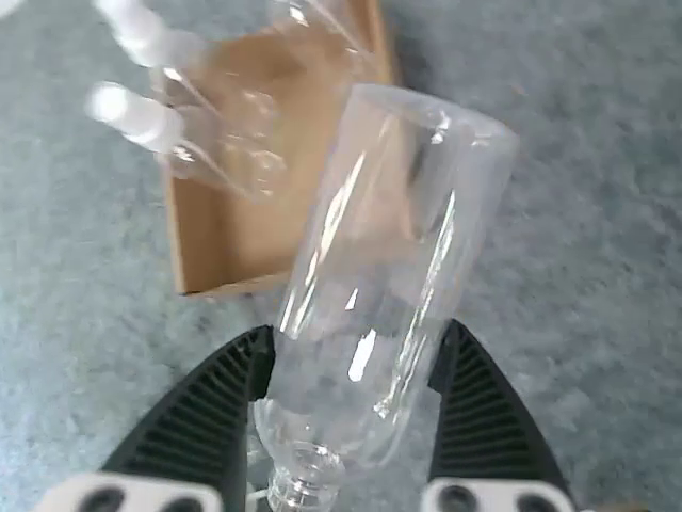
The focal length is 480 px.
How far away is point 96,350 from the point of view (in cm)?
40.0

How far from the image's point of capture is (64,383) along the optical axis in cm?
40.8

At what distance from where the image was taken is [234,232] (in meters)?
0.360

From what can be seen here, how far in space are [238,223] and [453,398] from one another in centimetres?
28.7

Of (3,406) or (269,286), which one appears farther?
(3,406)

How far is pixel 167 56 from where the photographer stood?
0.248 metres

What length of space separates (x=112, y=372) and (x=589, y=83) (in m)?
0.403

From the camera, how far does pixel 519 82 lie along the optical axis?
30.8cm

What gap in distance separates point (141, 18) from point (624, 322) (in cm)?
29.5

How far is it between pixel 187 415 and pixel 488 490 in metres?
0.057

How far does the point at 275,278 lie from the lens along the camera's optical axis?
31.7 cm

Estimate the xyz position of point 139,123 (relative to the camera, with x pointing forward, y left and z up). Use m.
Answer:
(0.225, 0.099, 0.062)

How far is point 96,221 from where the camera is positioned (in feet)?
1.395

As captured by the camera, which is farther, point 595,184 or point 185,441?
point 595,184

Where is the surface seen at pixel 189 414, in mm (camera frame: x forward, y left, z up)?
(95, 32, -31)

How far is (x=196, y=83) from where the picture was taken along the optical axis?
0.928 ft

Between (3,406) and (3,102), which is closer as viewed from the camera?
(3,406)

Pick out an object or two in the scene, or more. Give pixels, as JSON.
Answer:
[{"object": "capless bottle", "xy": [395, 236]}]
